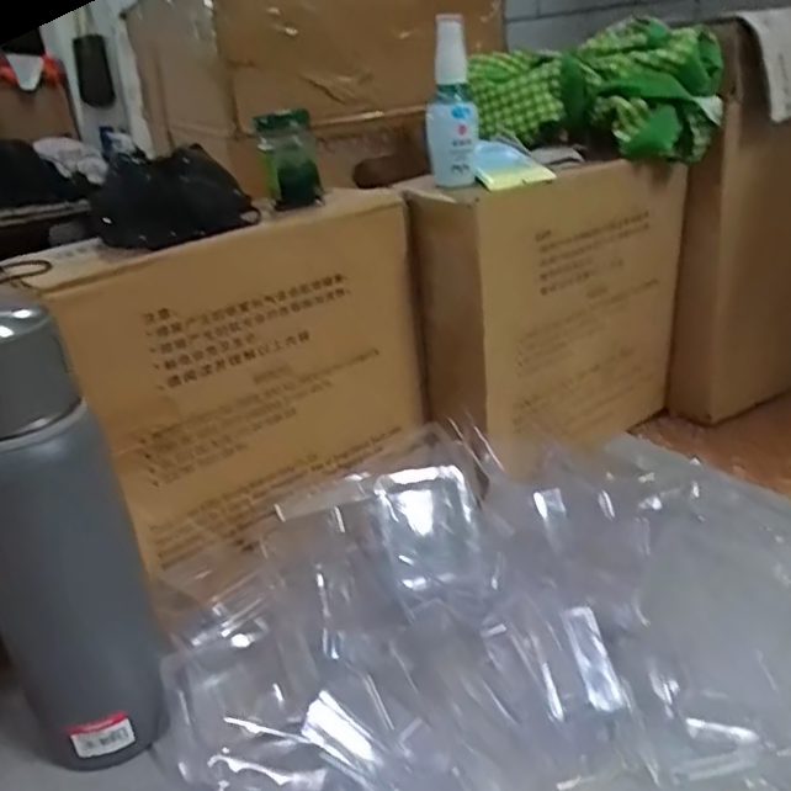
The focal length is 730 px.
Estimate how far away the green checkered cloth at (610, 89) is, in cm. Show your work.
Endpoints: (468, 84), (722, 99)
Real size ≈ 22.5 cm
Apparent size = sqrt((722 - 468)^2 + (99 - 84)^2) = 254 px
Distance = focal length * real size / apparent size = 730 * 22.5 / 254 = 64.7 cm
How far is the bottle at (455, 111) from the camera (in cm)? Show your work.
Endpoints: (451, 13), (451, 188)
Real size ≈ 13.2 cm
Apparent size = 188 - 13 = 175 px
Distance = focal length * real size / apparent size = 730 * 13.2 / 175 = 55.1 cm
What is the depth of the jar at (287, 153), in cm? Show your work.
Endpoints: (279, 110), (298, 208)
Real size ≈ 7.4 cm
Apparent size = sqrt((298 - 279)^2 + (208 - 110)^2) = 100 px
Distance = focal length * real size / apparent size = 730 * 7.4 / 100 = 54.0 cm
